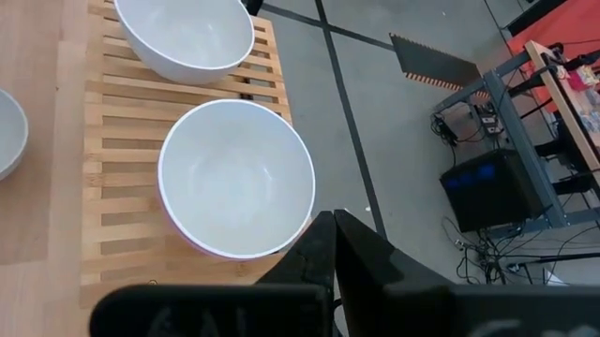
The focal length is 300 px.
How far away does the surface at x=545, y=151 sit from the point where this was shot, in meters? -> The surface at x=545, y=151 sits about 2.055 m away.
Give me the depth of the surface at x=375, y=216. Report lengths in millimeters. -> I'd say 1851 mm.
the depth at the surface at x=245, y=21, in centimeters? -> I'd estimate 37.5 cm.
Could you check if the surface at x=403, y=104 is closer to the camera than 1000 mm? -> no
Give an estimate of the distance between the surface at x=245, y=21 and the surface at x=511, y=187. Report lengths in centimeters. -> Around 210.4 cm, point to point.
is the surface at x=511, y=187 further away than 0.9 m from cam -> yes
